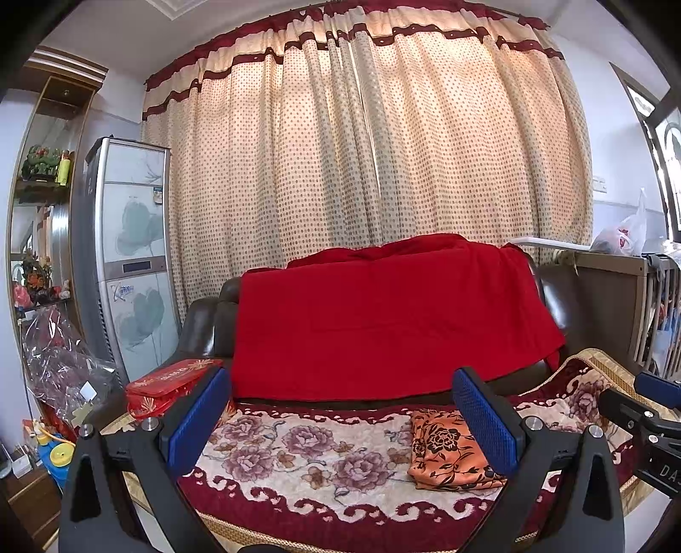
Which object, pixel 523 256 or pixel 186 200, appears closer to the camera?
pixel 523 256

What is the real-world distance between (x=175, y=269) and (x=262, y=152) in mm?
793

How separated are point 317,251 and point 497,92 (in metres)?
1.259

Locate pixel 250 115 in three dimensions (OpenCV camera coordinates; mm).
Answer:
(-472, -945, 1112)

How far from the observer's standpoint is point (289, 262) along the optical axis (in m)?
1.196

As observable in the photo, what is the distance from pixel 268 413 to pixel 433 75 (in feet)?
5.350

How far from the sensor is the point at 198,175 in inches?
46.70

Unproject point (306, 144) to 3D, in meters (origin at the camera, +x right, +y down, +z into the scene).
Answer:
(-0.155, -0.710, 1.106)

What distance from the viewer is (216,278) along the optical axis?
127.7 centimetres

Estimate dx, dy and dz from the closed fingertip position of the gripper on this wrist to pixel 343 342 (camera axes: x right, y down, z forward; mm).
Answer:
(15, 125, 726)

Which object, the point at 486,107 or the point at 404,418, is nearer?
the point at 404,418

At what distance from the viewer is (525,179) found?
0.924m

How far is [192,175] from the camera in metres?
1.192

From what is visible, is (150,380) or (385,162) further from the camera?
(385,162)

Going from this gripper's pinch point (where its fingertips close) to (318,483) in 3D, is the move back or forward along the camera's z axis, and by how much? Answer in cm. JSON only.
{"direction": "forward", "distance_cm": 31.5}

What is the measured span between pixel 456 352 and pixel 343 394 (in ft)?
1.236

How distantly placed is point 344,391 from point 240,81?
1.658 m

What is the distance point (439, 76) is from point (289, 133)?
0.818m

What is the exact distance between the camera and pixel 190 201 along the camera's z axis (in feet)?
3.994

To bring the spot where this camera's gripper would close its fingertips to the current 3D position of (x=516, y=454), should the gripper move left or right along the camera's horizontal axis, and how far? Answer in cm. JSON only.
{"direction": "right", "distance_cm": 5.4}

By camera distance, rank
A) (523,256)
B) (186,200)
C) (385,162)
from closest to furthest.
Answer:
(523,256) → (385,162) → (186,200)

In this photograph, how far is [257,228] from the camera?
4.007 feet

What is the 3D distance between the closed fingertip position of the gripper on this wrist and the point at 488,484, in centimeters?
46.1

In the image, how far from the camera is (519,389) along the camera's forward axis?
650 millimetres

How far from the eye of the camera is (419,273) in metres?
0.864

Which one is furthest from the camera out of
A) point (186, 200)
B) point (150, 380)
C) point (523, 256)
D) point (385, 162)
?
point (186, 200)

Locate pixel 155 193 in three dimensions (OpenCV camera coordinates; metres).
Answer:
(-1.009, -0.550, 1.110)
